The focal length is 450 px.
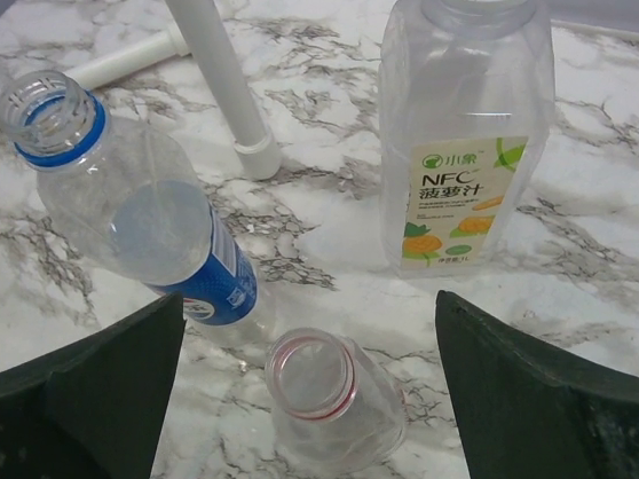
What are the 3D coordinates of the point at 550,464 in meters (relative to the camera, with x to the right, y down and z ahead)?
(0.037, 0.036, 0.070)

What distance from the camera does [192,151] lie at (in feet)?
1.40

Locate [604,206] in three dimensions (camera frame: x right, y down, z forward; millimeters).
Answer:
(221, -25, 342)

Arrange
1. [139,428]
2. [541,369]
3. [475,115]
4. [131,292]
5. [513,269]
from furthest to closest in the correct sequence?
[131,292] → [513,269] → [475,115] → [139,428] → [541,369]

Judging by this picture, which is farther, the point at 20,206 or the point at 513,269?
the point at 20,206

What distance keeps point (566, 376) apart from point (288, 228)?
12.18 inches

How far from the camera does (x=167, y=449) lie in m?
0.31

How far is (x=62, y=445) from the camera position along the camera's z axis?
0.273 ft

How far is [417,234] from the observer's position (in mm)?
269

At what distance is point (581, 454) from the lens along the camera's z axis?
0.06 meters

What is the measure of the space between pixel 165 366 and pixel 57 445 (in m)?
0.05

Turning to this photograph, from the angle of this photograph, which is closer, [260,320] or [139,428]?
[139,428]

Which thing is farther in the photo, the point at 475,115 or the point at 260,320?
the point at 260,320

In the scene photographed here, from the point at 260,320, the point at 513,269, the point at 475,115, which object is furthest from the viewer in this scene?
the point at 513,269

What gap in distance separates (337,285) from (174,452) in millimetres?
165

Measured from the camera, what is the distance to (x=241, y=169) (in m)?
0.41

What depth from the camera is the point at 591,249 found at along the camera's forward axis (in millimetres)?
329

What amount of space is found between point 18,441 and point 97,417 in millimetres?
24

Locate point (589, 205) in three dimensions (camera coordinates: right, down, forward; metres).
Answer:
(0.210, -0.026, 0.345)

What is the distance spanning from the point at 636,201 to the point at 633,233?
29mm

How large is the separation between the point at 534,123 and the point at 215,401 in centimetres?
26.9

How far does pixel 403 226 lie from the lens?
261mm

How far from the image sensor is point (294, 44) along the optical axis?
1.553 feet
